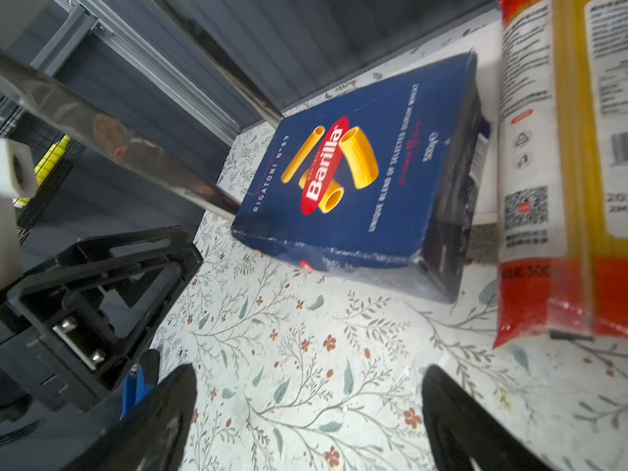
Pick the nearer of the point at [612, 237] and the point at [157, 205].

The point at [612, 237].

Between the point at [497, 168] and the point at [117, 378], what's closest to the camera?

The point at [117, 378].

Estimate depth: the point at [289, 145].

About 0.276 m.

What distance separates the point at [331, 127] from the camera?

About 0.234 m.

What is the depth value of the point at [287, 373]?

About 0.325 m.

